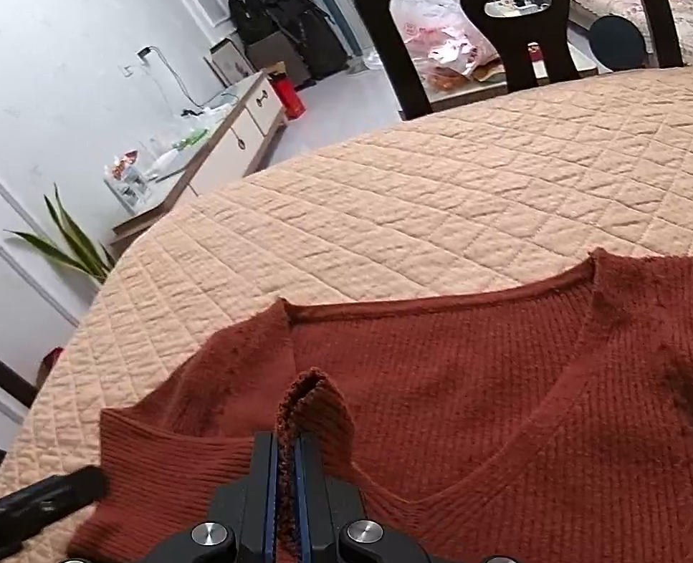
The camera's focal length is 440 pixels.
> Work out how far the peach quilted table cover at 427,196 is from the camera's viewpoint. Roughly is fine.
309 mm.
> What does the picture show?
A gripper holds part of a rust-red knitted garment lying on a quilted surface, with a chair, a low cabinet and a plant in the background.
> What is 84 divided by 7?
84 divided by 7 is 12.
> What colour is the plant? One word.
Green
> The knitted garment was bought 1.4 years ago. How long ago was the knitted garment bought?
It was bought 1.4 years ago.
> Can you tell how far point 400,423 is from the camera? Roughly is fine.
186 mm.
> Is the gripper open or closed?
The gripper is closed on a fold of the knitted fabric.
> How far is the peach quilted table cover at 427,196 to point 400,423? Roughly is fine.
177 mm.
